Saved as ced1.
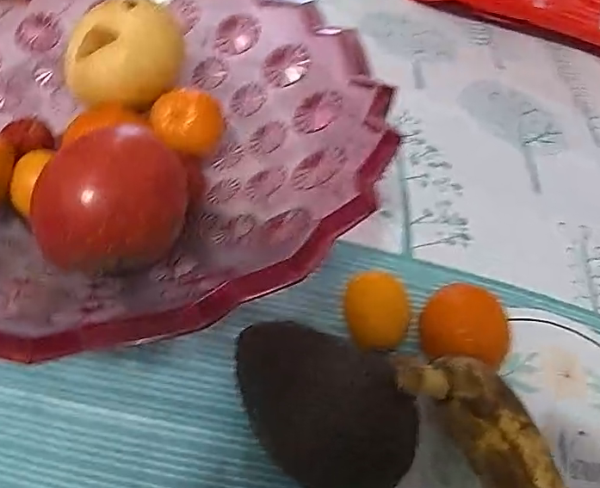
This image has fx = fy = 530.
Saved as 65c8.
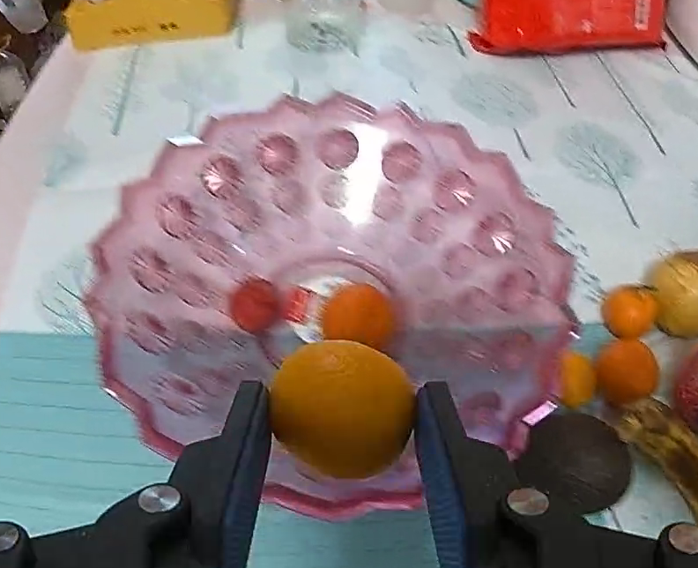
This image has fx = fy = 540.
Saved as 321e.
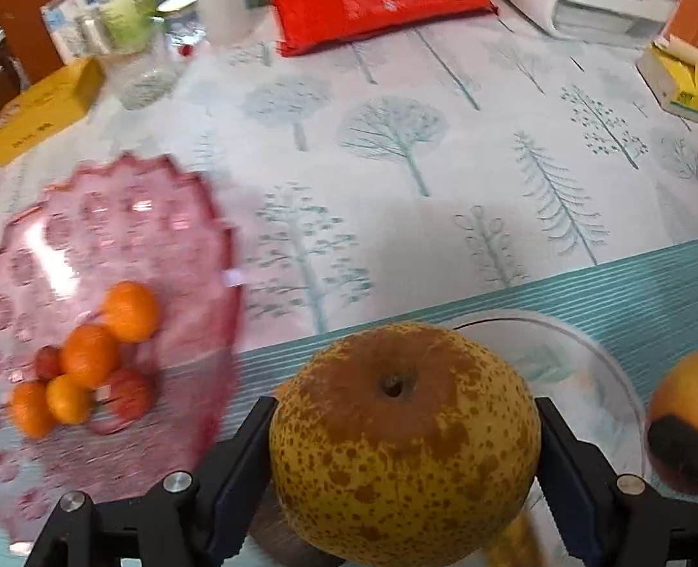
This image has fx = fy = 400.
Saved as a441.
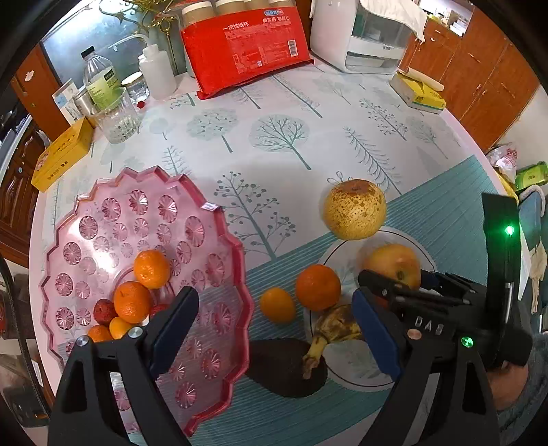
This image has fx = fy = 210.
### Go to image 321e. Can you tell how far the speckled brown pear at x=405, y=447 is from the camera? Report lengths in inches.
2.8 inches

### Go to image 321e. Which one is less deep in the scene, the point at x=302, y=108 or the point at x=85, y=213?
the point at x=85, y=213

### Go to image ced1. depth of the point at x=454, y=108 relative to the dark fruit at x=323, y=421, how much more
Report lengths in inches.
8.3 inches

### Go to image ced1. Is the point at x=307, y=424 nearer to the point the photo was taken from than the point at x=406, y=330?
yes

